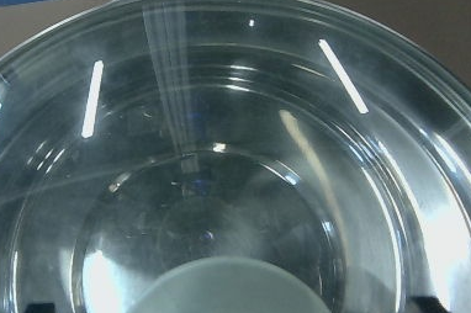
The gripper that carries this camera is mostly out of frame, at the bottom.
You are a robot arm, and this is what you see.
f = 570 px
The off-center distance of the lid at pixel (149, 162) from the gripper centerline is 0.029 m left.
In the camera picture, the vertical way to aim at the lid at pixel (149, 162) is up.
Measured along the approach axis, the fingertips are short of the lid at pixel (149, 162) by 0.119 m.
